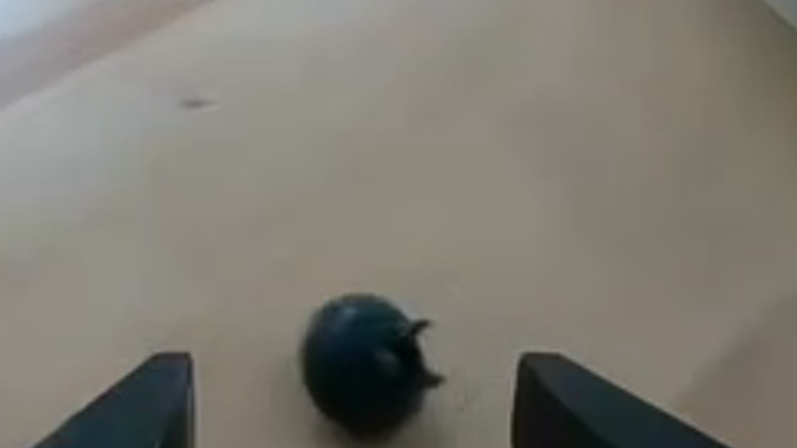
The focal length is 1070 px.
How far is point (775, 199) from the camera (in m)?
0.150
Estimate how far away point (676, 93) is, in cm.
16.2
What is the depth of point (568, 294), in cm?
13.8
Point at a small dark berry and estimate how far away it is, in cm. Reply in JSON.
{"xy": [367, 360], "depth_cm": 12.2}
